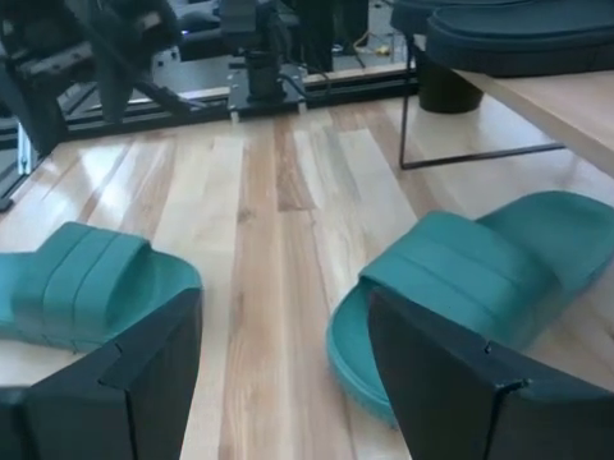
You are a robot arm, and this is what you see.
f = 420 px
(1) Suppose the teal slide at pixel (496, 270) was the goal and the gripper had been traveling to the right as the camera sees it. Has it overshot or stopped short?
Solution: stopped short
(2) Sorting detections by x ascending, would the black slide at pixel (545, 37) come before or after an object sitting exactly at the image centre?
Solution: after
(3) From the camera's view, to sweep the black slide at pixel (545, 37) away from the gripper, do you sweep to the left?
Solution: no
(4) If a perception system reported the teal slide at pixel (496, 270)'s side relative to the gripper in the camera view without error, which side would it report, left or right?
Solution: right
